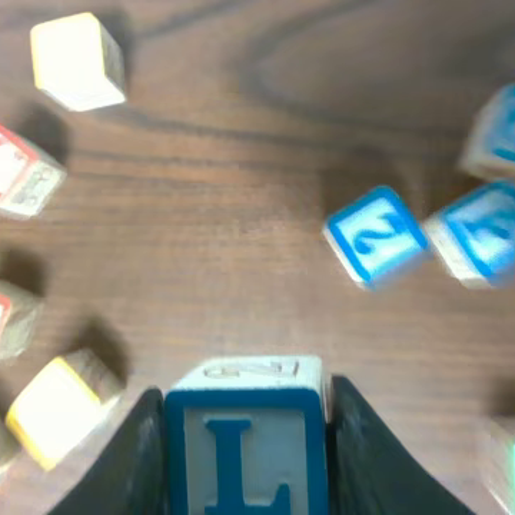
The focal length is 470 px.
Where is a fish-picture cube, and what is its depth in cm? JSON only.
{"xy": [243, 408], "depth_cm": 7.6}
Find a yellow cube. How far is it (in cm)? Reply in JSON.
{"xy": [77, 62], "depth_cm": 21.2}
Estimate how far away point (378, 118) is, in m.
0.219
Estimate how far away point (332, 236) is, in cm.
18.8
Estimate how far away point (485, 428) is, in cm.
20.2
